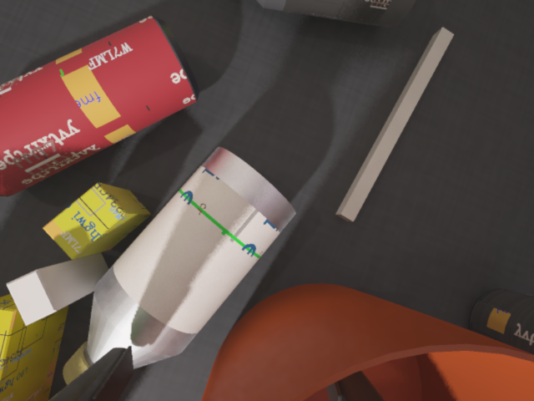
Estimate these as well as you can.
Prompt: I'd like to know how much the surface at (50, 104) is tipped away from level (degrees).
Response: 12

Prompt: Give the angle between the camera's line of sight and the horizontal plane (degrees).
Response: 83

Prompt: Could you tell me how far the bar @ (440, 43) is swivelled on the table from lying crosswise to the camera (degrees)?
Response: 60

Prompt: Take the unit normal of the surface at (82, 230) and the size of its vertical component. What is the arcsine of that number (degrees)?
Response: 90

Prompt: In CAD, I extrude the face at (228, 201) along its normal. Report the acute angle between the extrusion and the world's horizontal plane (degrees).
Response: 83

